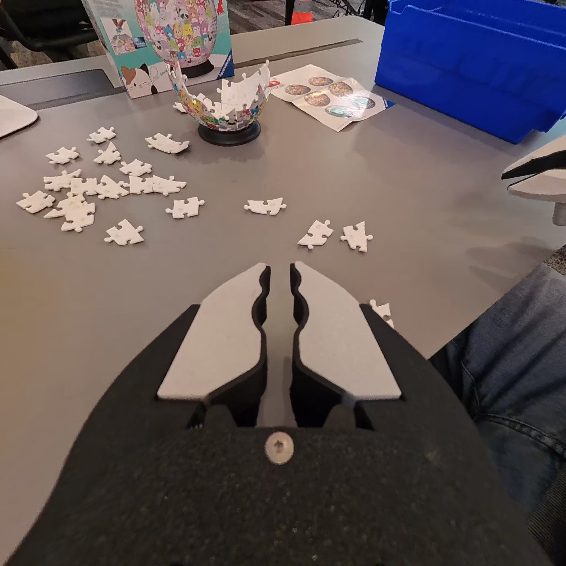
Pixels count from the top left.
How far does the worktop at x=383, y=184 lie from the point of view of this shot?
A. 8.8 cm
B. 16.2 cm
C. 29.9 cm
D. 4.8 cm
C
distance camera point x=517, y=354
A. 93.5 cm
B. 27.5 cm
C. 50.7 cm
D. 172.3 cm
B
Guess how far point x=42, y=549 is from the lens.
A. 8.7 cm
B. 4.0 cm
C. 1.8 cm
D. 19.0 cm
B
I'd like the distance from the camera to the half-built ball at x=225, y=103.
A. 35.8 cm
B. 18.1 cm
A
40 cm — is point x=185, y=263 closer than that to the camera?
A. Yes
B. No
A
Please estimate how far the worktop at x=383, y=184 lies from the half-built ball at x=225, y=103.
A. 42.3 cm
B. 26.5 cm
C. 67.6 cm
B
